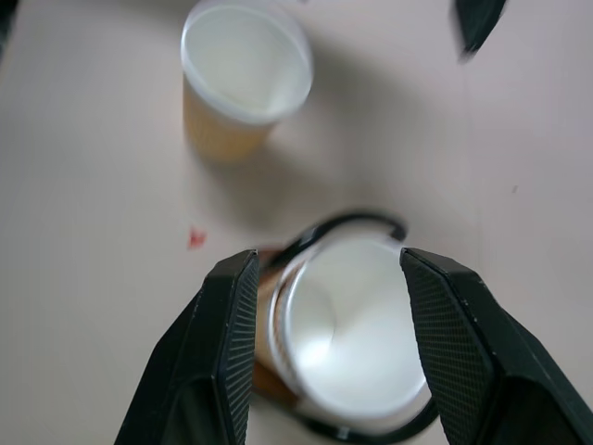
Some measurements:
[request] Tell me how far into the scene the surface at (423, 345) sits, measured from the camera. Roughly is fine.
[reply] Somewhere near 9 centimeters.
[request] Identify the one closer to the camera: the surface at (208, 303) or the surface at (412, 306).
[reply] That's the surface at (208, 303).
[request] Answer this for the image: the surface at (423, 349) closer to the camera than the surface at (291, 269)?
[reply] Yes
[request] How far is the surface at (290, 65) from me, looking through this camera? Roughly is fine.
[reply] Its depth is about 22 centimeters.
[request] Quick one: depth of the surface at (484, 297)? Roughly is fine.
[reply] Somewhere near 7 centimeters.
